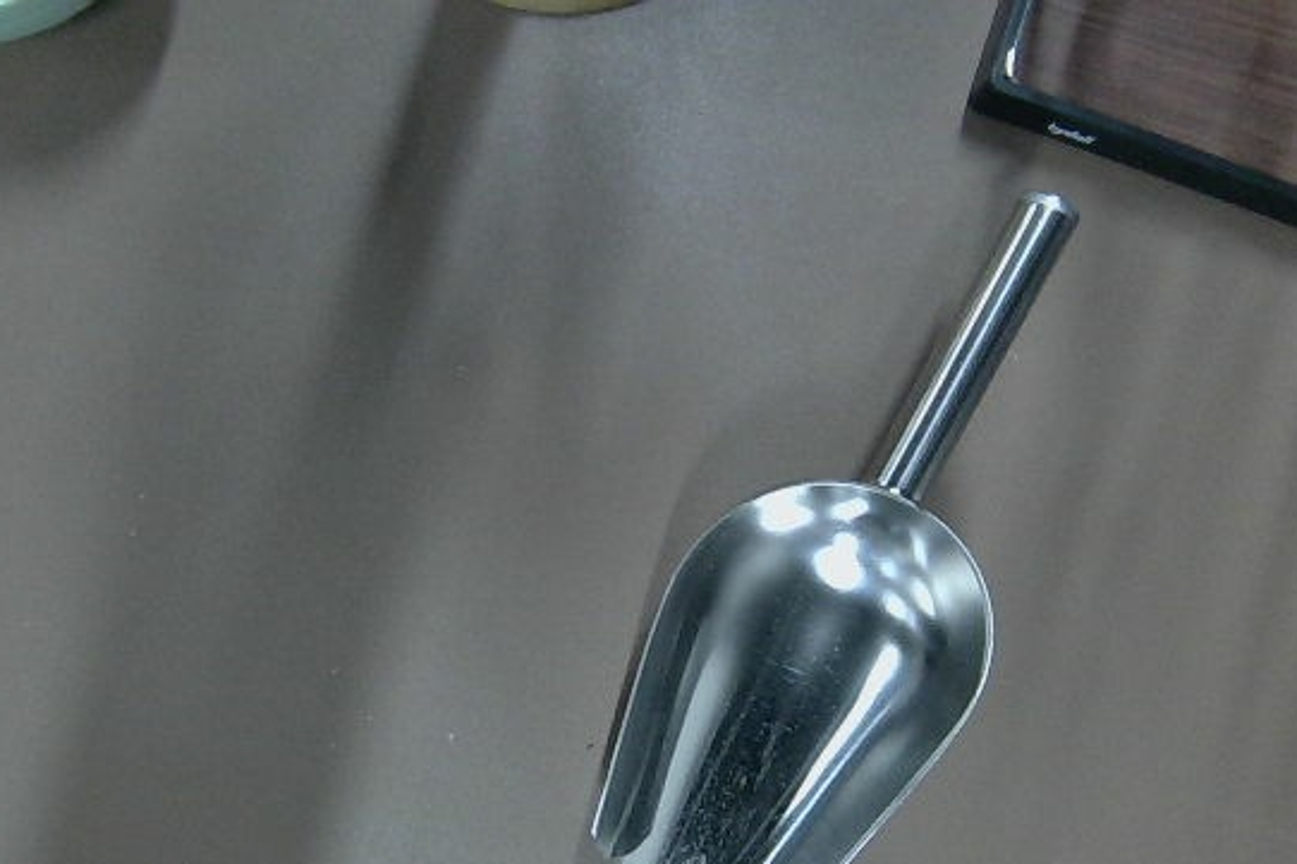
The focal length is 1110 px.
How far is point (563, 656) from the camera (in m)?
0.361
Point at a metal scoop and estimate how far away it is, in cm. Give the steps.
Pixel: (798, 716)
Edge pixels: (783, 489), (989, 659)
Size in the image = sqrt((989 - 783)^2 + (659 - 489)^2) = 267 px
Physical size ≈ 7.9 cm
Distance = focal length * physical size / size in the image = 1110 * 7.9 / 267 = 32.8 cm
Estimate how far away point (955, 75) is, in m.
0.366
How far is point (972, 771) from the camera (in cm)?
36.7
